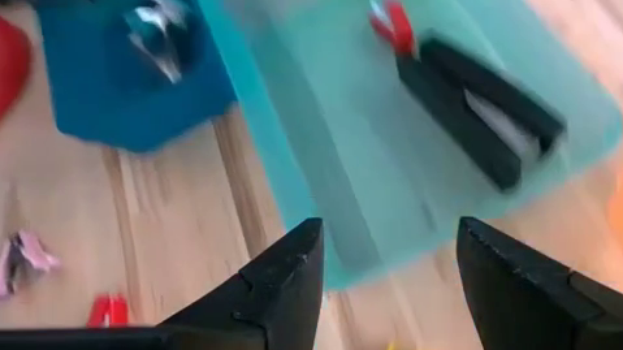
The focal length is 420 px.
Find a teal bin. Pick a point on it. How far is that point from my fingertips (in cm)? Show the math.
Where the fingertips would meet: at (396, 234), depth ~ 10.9 cm
Teal bin: at (367, 168), depth ~ 31.0 cm
Forward = object depth - fingertip depth = 31.0 - 10.9 = 20.1 cm
Right of the fingertips ~ -0.2 cm
Down from the fingertips ~ -1.4 cm
Distance = sqrt(forward**2 + right**2 + down**2) = sqrt(20.1**2 + (-0.2)**2 + (-1.4)**2) = 20.1 cm
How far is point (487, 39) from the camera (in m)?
0.324
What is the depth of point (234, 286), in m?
0.069
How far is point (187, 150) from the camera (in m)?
0.350
